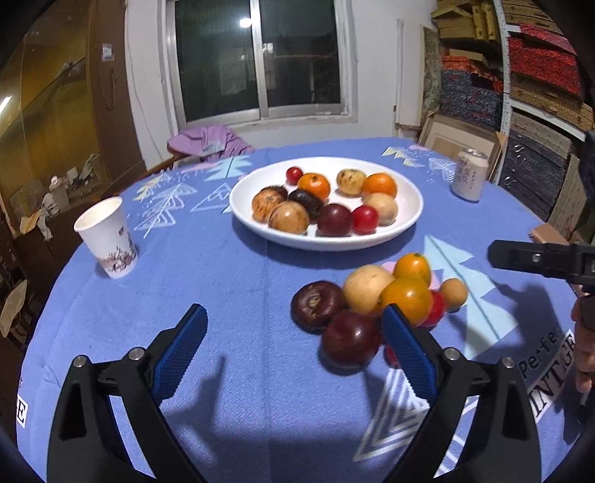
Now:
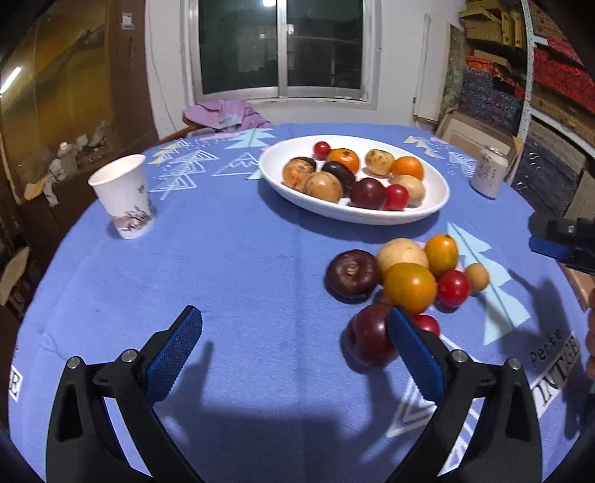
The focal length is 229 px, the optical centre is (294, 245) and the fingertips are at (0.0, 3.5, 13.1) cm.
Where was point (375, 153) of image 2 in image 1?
[345, 174]
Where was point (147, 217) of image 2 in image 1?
[130, 257]
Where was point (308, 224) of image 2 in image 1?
[276, 256]
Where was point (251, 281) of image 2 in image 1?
[222, 316]
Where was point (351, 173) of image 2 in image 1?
[318, 199]
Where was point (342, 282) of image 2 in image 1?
[304, 314]
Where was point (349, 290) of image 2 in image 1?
[309, 322]
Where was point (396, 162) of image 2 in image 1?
[367, 180]
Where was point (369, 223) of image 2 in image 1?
[337, 249]
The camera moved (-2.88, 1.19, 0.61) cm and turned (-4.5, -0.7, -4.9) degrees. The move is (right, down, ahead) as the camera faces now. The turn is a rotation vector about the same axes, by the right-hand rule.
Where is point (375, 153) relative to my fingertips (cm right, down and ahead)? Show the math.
Match in image 1: (345, 174)
Lens distortion: too large to triangulate
Depth by eye ≈ 28.7 cm
Right of the camera ≈ 11.3 cm
Down from the camera ≈ -12.8 cm
Offset = (right, down, depth) − fingertips = (11.3, -12.8, 28.7) − (0.0, 3.5, 13.1) = (11.3, -16.3, 15.6) cm
Between the fingers? no
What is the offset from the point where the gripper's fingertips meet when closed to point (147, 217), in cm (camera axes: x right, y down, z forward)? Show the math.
Match in image 1: (130, 257)
Lens distortion: too large to triangulate
Depth by eye ≈ 22.9 cm
Right of the camera ≈ -17.2 cm
Down from the camera ≈ -3.3 cm
Offset = (right, down, depth) − fingertips = (-17.2, -3.3, 22.9) − (0.0, 3.5, 13.1) = (-17.2, -6.8, 9.8) cm
Between the fingers? no
